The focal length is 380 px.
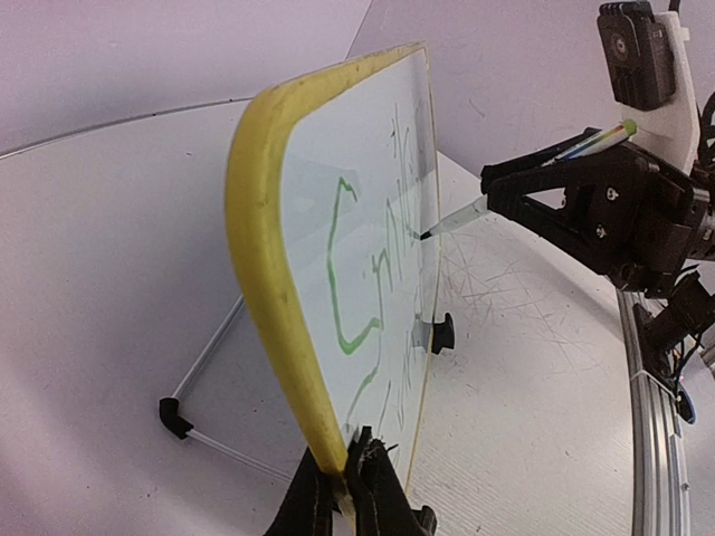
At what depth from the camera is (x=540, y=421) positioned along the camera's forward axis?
0.300 meters

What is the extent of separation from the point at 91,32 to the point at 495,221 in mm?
621

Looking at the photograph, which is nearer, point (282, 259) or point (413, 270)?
point (282, 259)

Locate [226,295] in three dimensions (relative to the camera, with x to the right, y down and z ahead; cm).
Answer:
(-9.1, 2.5, 27.4)

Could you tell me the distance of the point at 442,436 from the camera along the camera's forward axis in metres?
0.255

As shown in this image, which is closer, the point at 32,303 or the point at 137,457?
the point at 137,457

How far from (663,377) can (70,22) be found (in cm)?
88.9

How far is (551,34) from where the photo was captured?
0.547 metres

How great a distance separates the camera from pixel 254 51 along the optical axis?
0.539 m

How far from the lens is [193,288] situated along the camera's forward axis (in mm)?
266

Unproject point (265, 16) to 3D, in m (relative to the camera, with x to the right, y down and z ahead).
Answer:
(-0.129, -0.383, 0.501)

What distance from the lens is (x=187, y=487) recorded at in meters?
0.166

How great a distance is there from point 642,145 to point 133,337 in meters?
0.323

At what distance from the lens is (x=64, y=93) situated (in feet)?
1.043

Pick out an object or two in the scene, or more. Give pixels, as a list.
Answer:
- thin wire stand (175, 419)

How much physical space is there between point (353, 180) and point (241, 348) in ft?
0.621

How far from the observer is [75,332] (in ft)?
0.649
